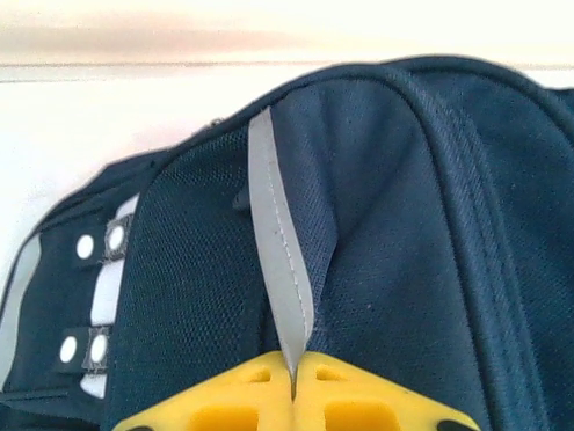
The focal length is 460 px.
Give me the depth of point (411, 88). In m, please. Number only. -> 0.13
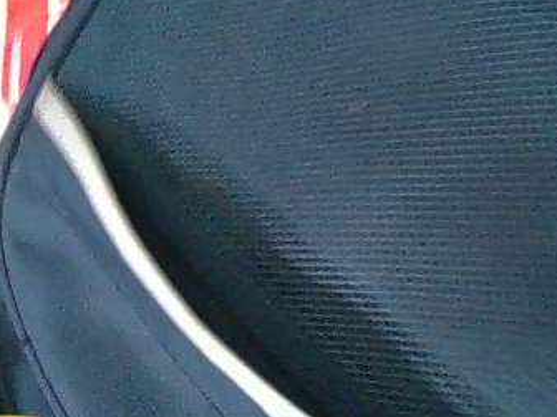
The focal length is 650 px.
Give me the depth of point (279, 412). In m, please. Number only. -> 0.14
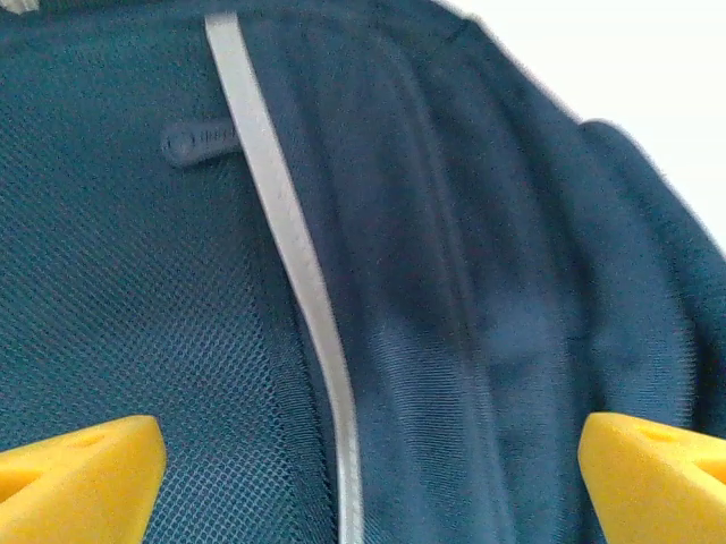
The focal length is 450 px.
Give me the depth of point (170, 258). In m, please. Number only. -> 0.12
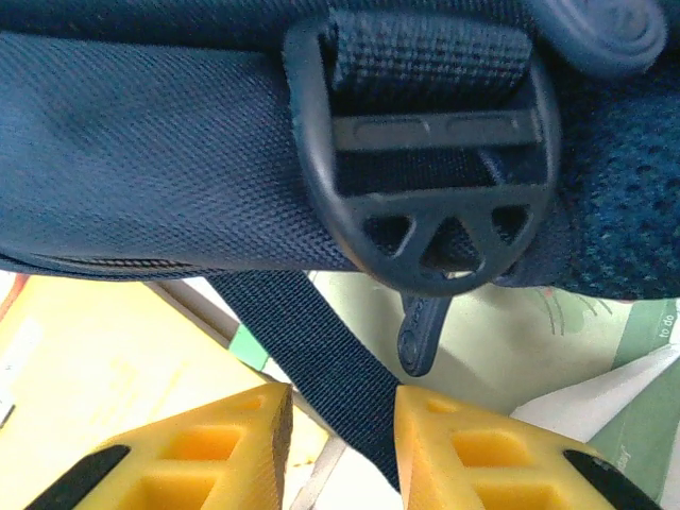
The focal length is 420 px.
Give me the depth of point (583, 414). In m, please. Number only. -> 0.12
